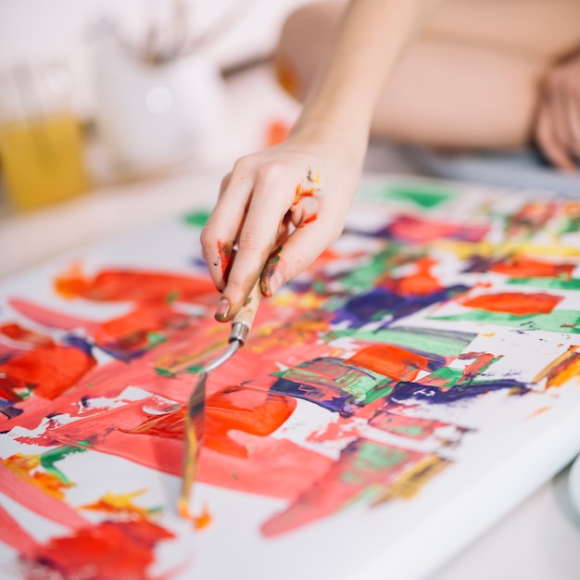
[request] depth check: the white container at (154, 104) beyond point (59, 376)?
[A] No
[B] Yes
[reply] B
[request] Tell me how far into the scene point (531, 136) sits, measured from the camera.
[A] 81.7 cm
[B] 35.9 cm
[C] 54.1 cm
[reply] A
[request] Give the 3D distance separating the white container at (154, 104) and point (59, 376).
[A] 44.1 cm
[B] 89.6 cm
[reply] A
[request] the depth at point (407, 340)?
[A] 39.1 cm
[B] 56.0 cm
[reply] B
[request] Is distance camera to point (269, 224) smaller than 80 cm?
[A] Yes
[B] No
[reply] A
